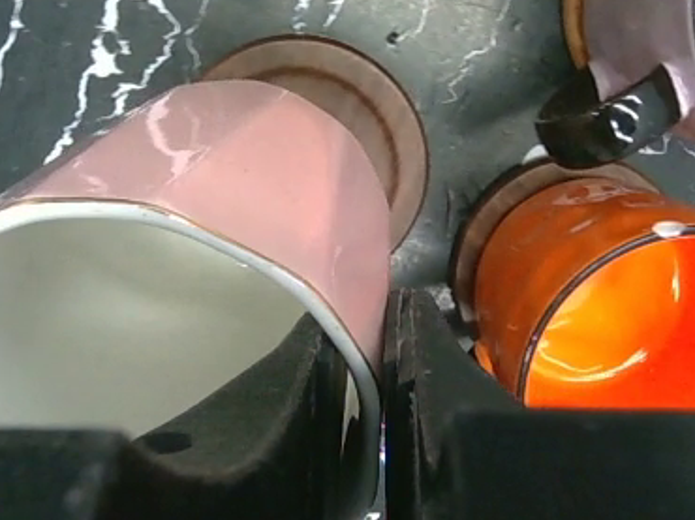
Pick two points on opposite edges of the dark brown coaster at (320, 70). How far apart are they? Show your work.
True size ≈ 7.5 cm
Opposite edges: (258, 42), (425, 188)
Size in pixels = √((425 - 258)² + (188 - 42)²) = 222 px
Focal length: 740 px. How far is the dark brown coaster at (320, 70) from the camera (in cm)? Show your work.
Depth = focal length · true size / size in pixels = 740 · 7.5 / 222 = 25.0 cm
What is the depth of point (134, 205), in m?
0.101
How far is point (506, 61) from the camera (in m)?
0.260
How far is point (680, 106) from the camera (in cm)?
18.2
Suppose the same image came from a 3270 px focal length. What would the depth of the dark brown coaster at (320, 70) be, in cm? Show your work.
Depth = focal length · true size / size in pixels = 3270 · 7.5 / 222 = 110.5 cm
